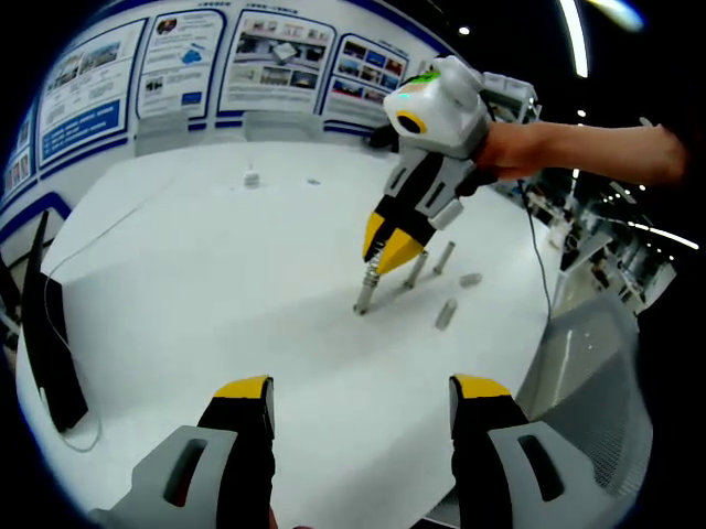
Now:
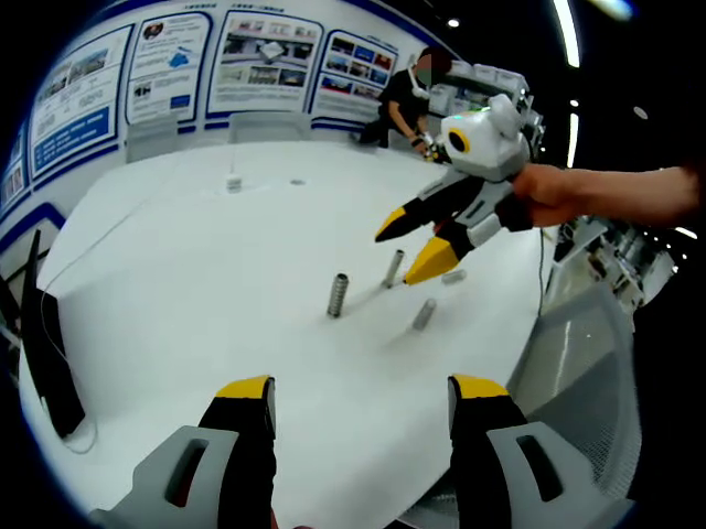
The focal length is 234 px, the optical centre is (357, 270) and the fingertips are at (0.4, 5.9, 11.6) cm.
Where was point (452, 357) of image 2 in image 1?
[466, 359]
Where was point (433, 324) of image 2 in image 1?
[452, 324]
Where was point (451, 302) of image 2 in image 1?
[468, 304]
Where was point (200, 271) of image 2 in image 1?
[212, 266]
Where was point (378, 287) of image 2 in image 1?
[401, 286]
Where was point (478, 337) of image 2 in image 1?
[493, 339]
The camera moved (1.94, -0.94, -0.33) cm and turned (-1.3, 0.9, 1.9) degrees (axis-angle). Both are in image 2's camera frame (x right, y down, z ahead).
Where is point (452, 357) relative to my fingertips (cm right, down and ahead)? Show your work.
In image 1: (466, 359)
Lens distortion: too large to triangulate
Estimated depth ≈ 25.1 cm
Right of the camera ≈ 11.5 cm
Down from the camera ≈ 10.5 cm
From the fingertips = (right, down, depth) - fingertips = (11.5, 10.5, 25.1) - (0.4, 5.9, 11.6) = (11.1, 4.6, 13.5) cm
Would the fingertips close on that exact spot? no
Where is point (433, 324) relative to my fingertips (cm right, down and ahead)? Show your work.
In image 1: (452, 324)
Lens distortion: too large to triangulate
Estimated depth ≈ 28.8 cm
Right of the camera ≈ 9.9 cm
Down from the camera ≈ 7.0 cm
From the fingertips = (right, down, depth) - fingertips = (9.9, 7.0, 28.8) - (0.4, 5.9, 11.6) = (9.5, 1.1, 17.2) cm
Would the fingertips close on that exact spot? no
